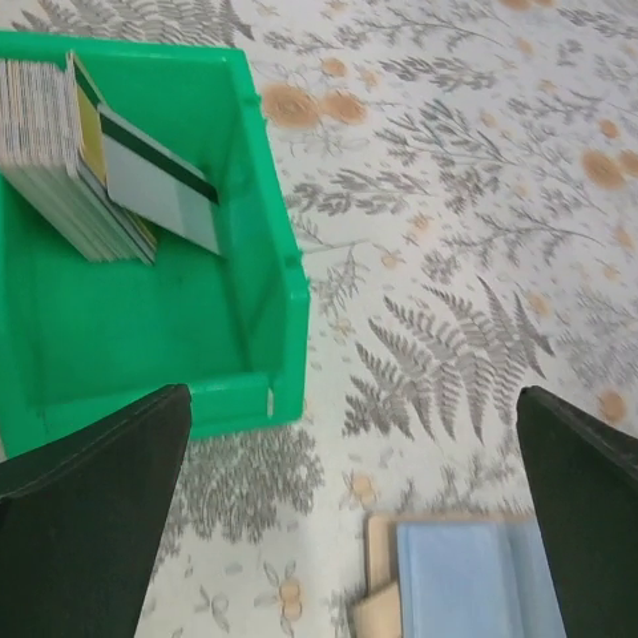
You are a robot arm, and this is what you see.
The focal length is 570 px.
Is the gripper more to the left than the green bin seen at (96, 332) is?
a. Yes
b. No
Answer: b.
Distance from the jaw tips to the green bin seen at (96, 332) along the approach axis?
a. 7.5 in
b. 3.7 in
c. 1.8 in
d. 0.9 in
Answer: b.
